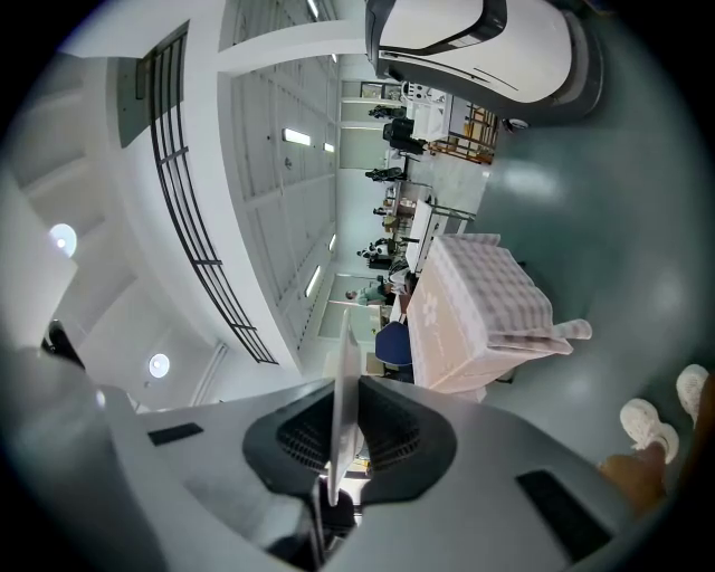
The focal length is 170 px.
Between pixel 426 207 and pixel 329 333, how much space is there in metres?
4.138

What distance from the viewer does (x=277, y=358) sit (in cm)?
320.7

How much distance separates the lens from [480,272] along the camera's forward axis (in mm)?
553

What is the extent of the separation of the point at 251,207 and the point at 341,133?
4.863 metres

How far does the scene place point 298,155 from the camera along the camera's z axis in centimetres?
282.0

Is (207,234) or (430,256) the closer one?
(430,256)

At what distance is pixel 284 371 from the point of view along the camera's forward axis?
12.080ft

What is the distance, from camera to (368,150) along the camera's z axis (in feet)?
14.957

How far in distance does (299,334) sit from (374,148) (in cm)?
612.1

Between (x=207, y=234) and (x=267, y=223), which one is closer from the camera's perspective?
(x=207, y=234)

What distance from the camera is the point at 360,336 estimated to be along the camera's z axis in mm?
4683

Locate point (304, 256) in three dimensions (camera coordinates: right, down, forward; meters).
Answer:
(-1.325, -0.840, 4.023)

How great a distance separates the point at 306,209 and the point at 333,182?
6.704 feet

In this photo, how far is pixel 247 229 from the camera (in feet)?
5.187

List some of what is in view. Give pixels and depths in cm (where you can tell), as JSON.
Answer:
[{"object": "table", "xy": [480, 308], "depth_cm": 42.8}, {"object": "plate", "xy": [343, 358]}]

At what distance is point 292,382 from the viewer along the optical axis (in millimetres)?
3518

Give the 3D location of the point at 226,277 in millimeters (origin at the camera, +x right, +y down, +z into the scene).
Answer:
(-1906, -185, 2079)

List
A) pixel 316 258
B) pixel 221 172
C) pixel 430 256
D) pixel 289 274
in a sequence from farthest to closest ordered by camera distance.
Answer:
pixel 316 258
pixel 289 274
pixel 221 172
pixel 430 256
